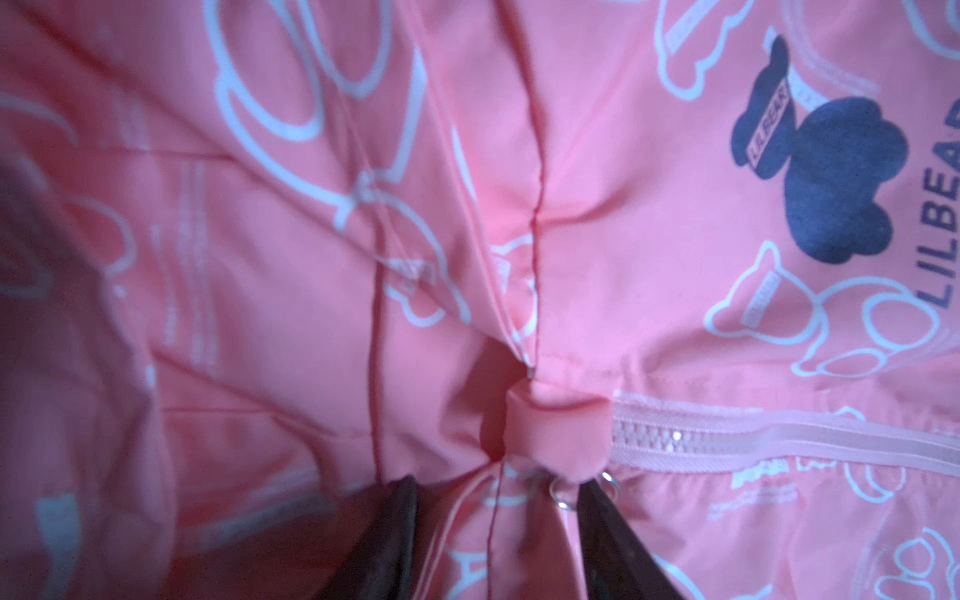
From the viewpoint of this photo, the dark blue bear logo is 102 millimeters away.
The in-plane displacement between the gripper axis and the dark blue bear logo amounts to 110 millimeters to the right and 80 millimeters up.
You point straight at the pale pink zipper teeth after moving 51 millimeters to the right and 11 millimeters up.
To point right at the fabric seen at (485, 248), I need to shift 0 millimeters to the right and 63 millimeters up.
